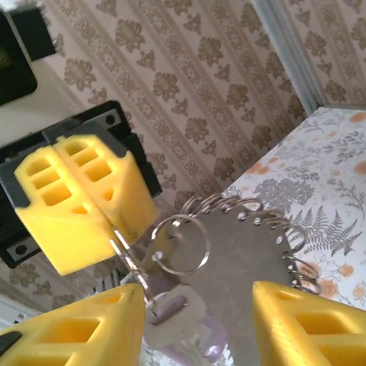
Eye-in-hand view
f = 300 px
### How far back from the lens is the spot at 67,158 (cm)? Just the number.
13.4

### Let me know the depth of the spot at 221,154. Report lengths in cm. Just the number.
82.0

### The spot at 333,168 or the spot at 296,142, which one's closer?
spot at 333,168

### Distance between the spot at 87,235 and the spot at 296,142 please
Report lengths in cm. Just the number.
71.6

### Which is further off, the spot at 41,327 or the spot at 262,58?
spot at 262,58

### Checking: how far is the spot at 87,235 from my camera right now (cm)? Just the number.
10.9

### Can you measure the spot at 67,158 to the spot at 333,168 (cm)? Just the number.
57.5

